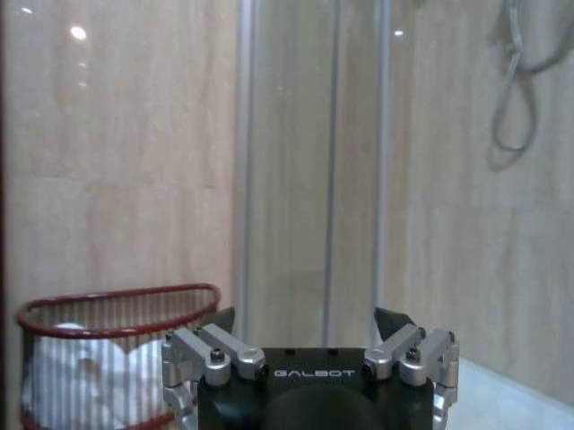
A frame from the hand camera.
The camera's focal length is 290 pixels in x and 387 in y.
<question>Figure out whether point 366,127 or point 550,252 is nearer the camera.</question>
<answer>Point 550,252</answer>
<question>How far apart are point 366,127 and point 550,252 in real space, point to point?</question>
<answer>68.2 centimeters</answer>
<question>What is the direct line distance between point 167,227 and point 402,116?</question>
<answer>103.8 centimeters</answer>
